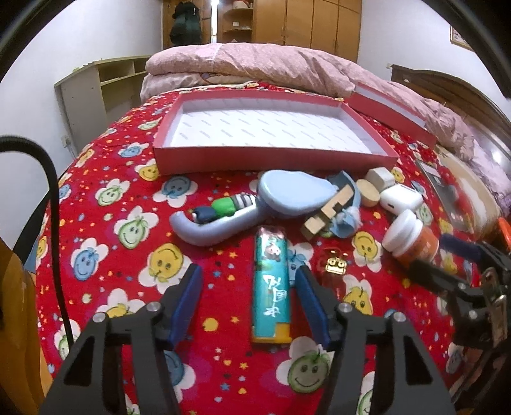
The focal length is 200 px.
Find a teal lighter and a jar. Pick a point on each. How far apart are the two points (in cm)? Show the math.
Teal lighter: pixel (270, 301), depth ≈ 10.8 cm
Jar: pixel (410, 241), depth ≈ 11.3 cm
Gap across the image ≈ 11.8 cm
Depth gap = 11.3 − 10.8 = 0.5 cm
Straight-line distance = √(gap across the image² + depth gap²) = √(11.8² + 0.5²) = 11.8 cm
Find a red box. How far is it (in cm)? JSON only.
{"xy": [190, 121], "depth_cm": 24.8}
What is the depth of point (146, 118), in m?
0.285
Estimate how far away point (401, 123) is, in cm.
34.3
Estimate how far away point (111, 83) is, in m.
0.950
